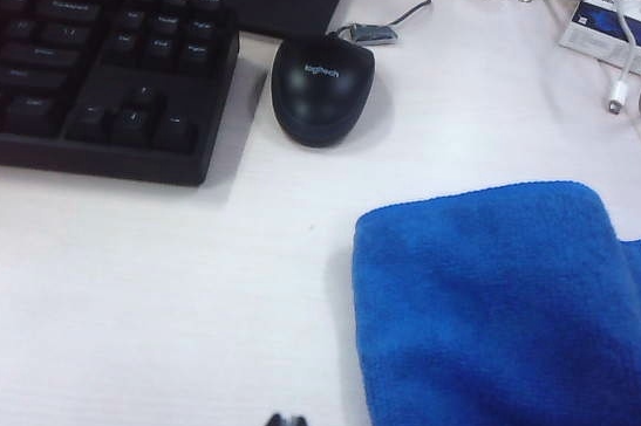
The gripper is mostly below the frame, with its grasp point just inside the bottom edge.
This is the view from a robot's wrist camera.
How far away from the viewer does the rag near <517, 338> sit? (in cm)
18.9cm.
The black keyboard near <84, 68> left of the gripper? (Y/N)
Y.
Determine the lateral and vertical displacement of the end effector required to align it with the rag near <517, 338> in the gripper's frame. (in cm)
Right by 7.2cm, down by 5.3cm.
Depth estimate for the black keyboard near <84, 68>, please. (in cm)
28.2cm.
